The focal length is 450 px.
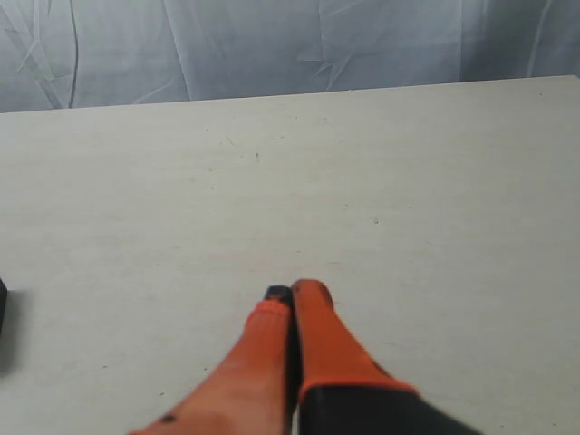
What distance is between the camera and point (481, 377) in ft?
0.969

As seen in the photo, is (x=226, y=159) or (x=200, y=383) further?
(x=226, y=159)

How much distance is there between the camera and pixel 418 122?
0.591m

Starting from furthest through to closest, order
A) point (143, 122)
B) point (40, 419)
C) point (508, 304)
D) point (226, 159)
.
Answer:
1. point (143, 122)
2. point (226, 159)
3. point (508, 304)
4. point (40, 419)

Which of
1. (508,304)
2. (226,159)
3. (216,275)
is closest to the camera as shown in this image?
(508,304)

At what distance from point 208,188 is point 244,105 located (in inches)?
8.53

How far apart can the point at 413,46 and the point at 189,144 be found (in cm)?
40.2

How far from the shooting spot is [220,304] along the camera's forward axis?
360mm

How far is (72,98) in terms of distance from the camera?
0.849 meters

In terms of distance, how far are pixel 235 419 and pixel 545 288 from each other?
1.173 feet

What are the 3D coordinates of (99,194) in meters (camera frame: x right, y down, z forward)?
(-0.211, -0.004, 0.499)

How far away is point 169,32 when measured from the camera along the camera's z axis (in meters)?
0.754

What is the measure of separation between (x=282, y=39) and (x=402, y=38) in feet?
0.640

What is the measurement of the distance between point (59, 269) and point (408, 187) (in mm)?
347

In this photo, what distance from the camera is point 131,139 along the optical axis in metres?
0.602

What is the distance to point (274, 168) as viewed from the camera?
0.522 meters

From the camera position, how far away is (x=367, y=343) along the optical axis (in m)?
0.322

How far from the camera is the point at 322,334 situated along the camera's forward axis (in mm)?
88

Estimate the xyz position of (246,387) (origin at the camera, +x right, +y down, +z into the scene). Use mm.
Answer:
(-7, 30, 72)

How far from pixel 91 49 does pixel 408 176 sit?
0.607 metres

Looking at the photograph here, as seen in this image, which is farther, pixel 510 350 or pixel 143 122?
pixel 143 122

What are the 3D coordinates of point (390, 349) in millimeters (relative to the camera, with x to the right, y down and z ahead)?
(71, 107, 317)

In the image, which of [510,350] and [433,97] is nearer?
[510,350]
